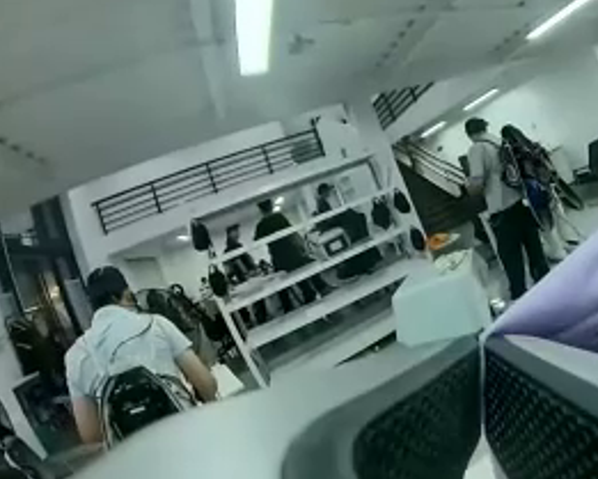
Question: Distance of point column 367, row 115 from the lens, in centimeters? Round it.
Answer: 396 cm.

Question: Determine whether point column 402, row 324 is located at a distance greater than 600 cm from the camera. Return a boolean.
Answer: False

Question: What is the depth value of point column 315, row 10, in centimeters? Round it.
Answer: 235 cm.

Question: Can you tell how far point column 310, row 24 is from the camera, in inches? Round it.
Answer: 100 in.

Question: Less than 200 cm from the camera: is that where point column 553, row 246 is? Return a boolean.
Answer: False

